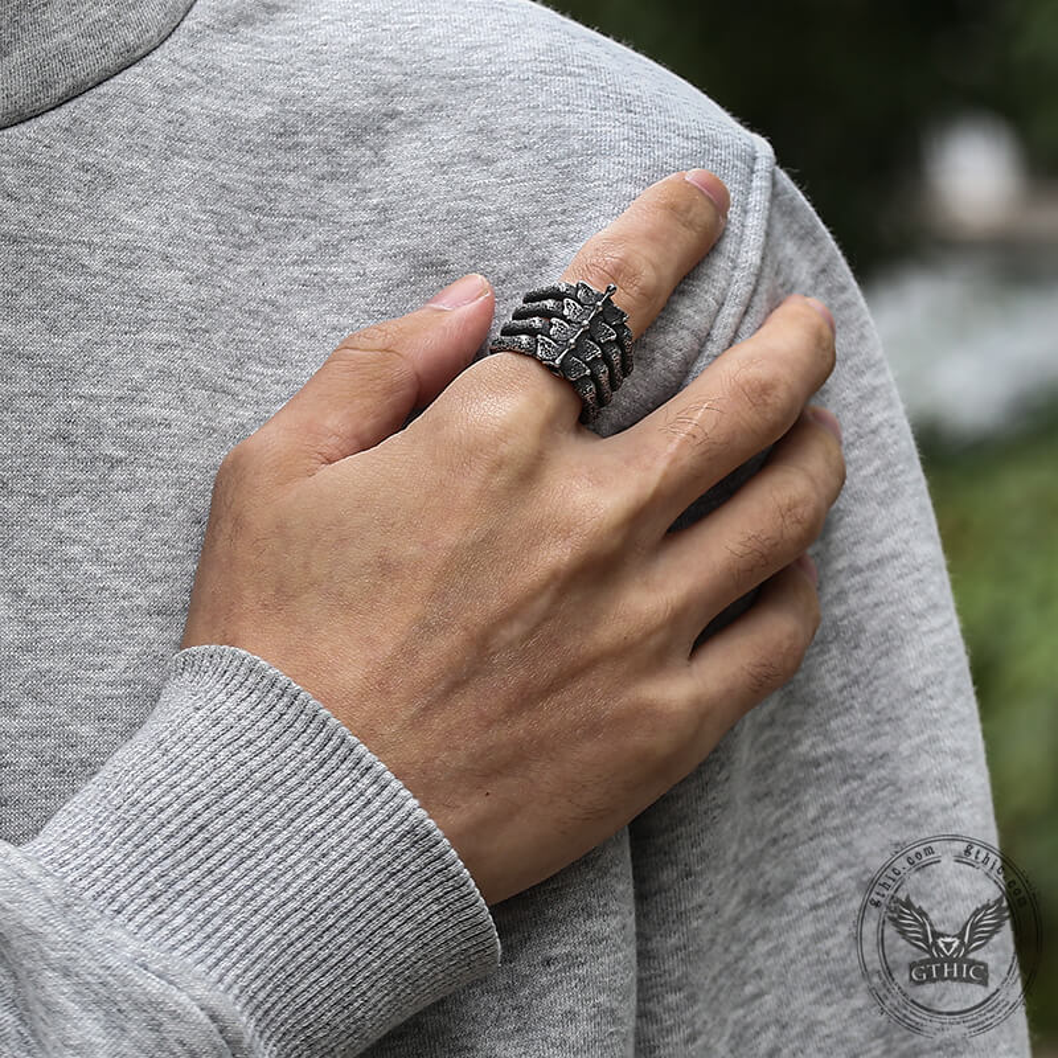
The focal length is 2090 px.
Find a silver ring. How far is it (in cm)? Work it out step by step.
Location: (573, 339)
Edge pixels: (521, 300), (626, 377)
Apparent span = sqrt((626 - 521)^2 + (377 - 300)^2) = 130 px
Physical span ≈ 2.6 cm
Depth = focal length * physical span / apparent span = 2090 * 2.6 / 130 = 41.8 cm
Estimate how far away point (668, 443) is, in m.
0.421
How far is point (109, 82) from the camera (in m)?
0.447
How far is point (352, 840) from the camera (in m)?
0.398
